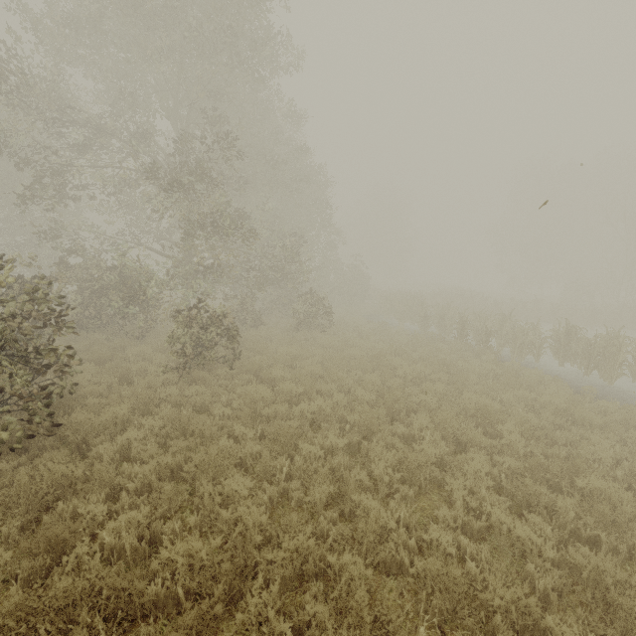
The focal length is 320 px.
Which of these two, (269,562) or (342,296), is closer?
(269,562)

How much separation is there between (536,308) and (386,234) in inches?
1224

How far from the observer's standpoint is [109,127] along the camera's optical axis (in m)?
14.2

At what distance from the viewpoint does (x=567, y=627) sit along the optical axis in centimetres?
319

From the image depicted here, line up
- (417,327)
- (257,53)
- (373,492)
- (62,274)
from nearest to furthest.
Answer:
(373,492) < (62,274) < (257,53) < (417,327)

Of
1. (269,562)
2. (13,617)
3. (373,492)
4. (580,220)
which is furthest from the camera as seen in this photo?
(580,220)

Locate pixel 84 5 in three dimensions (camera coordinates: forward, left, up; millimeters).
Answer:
(12320, 9028, 12109)

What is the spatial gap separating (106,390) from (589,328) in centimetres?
2902

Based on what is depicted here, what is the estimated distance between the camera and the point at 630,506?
14.8 feet

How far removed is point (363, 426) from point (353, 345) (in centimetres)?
711

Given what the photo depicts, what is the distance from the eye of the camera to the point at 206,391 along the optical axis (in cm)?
882

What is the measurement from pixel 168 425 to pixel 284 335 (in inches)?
366

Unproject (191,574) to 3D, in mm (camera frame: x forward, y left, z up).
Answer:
(3564, 1420, -2879)

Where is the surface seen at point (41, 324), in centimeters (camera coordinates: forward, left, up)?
(990, 861, -20)

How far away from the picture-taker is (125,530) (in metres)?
4.06

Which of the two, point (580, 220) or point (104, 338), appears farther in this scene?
point (580, 220)

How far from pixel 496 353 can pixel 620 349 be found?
384 cm

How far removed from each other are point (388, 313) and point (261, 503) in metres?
20.1

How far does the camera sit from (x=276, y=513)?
4.91 metres

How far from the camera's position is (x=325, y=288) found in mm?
29484

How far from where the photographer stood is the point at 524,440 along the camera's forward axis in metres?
6.07

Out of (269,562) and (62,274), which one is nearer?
(269,562)
